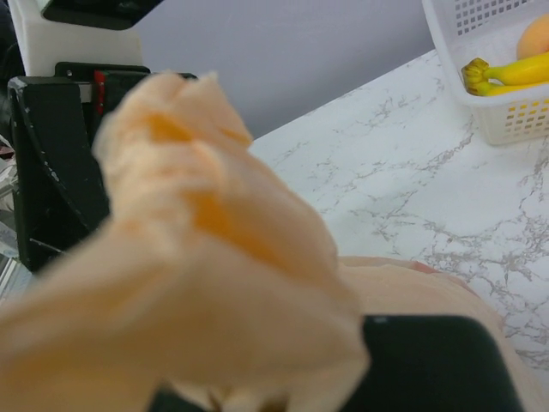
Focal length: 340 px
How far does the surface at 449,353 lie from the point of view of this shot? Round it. 0.03 m from the camera.
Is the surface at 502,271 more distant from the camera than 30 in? no
